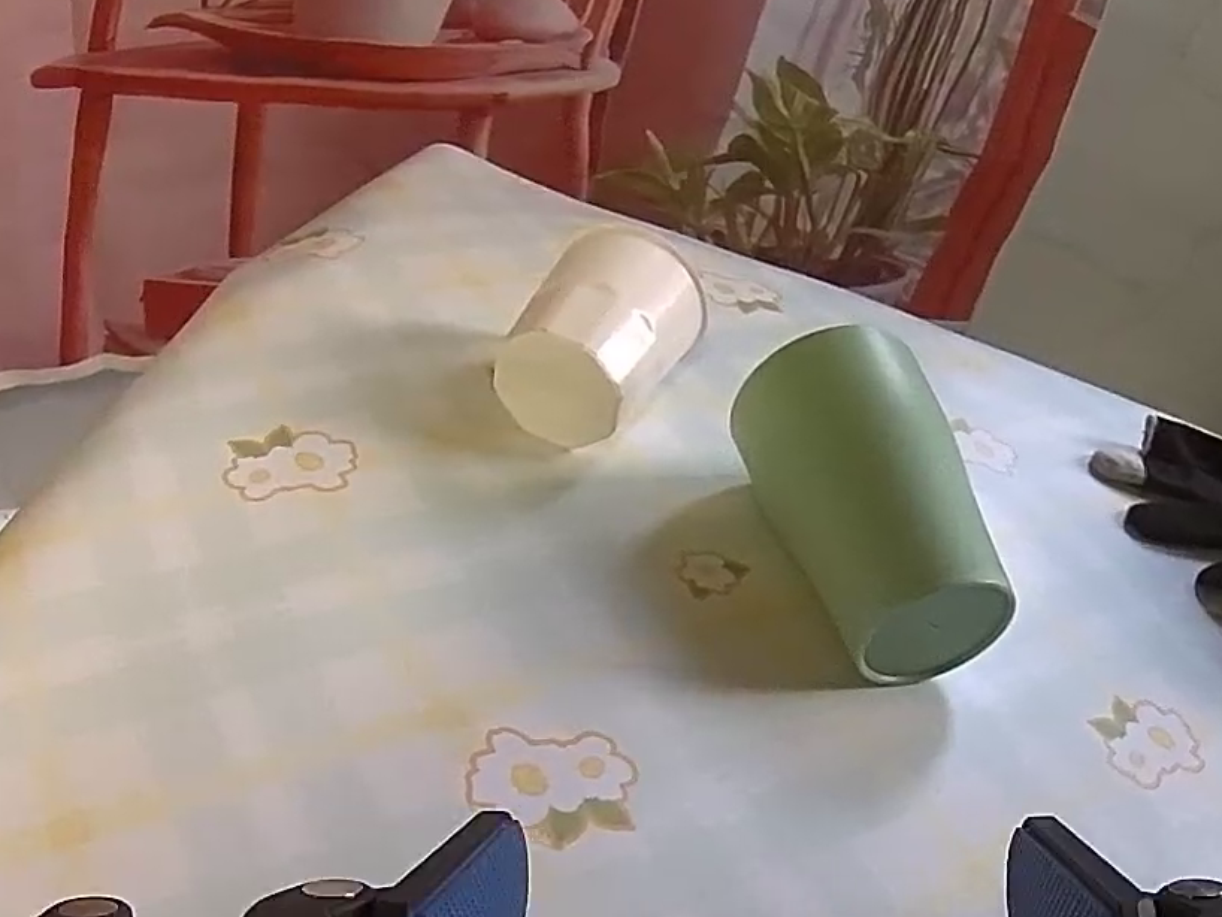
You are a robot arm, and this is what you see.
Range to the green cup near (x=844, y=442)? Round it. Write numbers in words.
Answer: thirty-three centimetres
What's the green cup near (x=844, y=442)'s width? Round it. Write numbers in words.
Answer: six centimetres
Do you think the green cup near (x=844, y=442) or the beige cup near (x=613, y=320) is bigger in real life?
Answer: the green cup
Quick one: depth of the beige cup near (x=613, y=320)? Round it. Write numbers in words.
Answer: thirty-six centimetres
